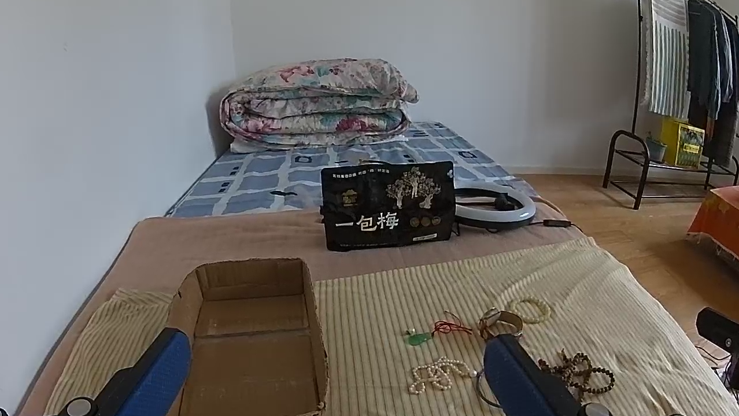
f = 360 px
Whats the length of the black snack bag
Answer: 238 millimeters
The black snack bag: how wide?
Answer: 147 millimeters
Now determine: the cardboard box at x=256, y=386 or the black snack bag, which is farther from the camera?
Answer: the black snack bag
